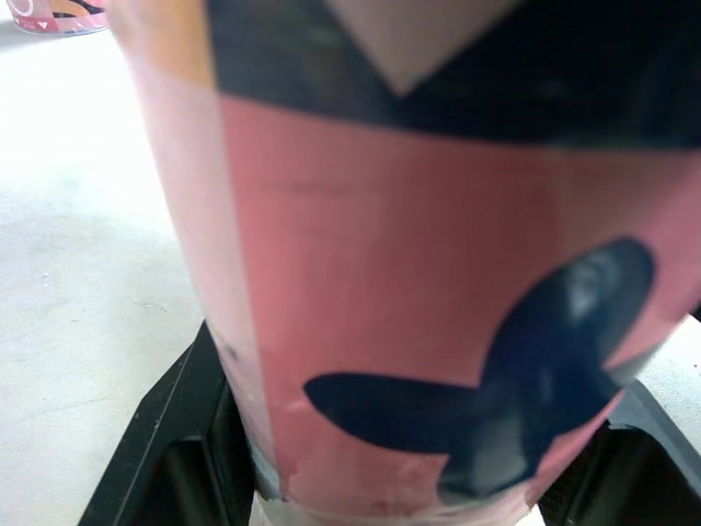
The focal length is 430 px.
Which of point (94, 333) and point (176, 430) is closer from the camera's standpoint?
point (176, 430)

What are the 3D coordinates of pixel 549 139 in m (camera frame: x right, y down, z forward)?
(0.018, -0.011, 0.039)

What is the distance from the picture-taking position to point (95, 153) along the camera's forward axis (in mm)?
187

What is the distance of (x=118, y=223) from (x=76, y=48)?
20.1 centimetres

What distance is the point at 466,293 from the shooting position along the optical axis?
0.05 m

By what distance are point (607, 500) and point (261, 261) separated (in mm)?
60

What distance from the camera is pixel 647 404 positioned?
0.06 metres

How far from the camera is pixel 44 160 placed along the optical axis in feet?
0.60

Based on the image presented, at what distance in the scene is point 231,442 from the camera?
0.06 m

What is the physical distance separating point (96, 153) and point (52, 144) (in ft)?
0.08

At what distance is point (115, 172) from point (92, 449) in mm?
121

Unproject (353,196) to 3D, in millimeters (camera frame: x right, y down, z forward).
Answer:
(0, -7, 43)

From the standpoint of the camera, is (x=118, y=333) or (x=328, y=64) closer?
(x=328, y=64)

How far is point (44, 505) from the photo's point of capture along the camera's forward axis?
8.8cm

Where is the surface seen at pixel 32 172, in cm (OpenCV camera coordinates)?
(-13.1, -3.7, 17.5)

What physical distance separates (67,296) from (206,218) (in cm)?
10.6

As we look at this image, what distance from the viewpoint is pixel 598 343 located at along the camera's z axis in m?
0.06

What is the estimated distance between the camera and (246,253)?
5.0cm

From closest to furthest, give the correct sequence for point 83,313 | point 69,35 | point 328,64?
1. point 328,64
2. point 83,313
3. point 69,35

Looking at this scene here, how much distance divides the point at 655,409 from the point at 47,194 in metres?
0.20

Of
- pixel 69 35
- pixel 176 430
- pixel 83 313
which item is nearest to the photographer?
pixel 176 430

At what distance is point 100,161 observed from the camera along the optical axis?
0.18 m

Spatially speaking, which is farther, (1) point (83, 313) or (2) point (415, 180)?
(1) point (83, 313)
